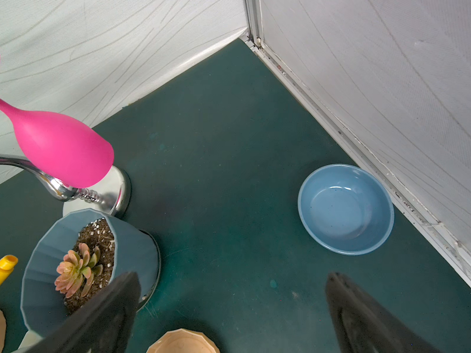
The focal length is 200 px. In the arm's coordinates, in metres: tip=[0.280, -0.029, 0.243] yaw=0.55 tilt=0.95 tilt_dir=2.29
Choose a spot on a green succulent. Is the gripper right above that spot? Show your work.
Green succulent: at (77, 267)
Going straight down, the gripper lands at: (264, 283)
Offset right in the picture ≈ -0.239 m
Offset up in the picture ≈ 0.016 m
Picture right, in the arm's axes = (cos(yaw), sin(yaw)) = (cos(0.55), sin(0.55)) = (0.853, 0.523)
Picture up, in the arm's axes = (-sin(yaw), cos(yaw)) = (-0.523, 0.853)
Move = offset right · picture right + offset up · picture up = -0.239 · (0.853, 0.523) + 0.016 · (-0.523, 0.853) = (-0.212, -0.111) m
New position = tip + move = (0.280, -0.029) + (-0.212, -0.111) = (0.068, -0.140) m
Length of the move = √((-0.212)² + (-0.111)²) = 0.239 m
Lined up (within 0.02 m)? 0.239 ≥ 0.02, so no
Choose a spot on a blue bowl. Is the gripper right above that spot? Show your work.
Blue bowl: at (346, 212)
Going straight down, the gripper lands at: (264, 283)
Offset right in the picture ≈ 0.133 m
Offset up in the picture ≈ 0.093 m
Picture right, in the arm's axes = (cos(yaw), sin(yaw)) = (cos(0.55), sin(0.55)) = (0.853, 0.523)
Picture up, in the arm's axes = (-sin(yaw), cos(yaw)) = (-0.523, 0.853)
Move = offset right · picture right + offset up · picture up = 0.133 · (0.853, 0.523) + 0.093 · (-0.523, 0.853) = (0.065, 0.149) m
New position = tip + move = (0.280, -0.029) + (0.065, 0.149) = (0.345, 0.120) m
Length of the move = √(0.065² + 0.149²) = 0.163 m
Lined up (within 0.02 m)? 0.163 ≥ 0.02, so no
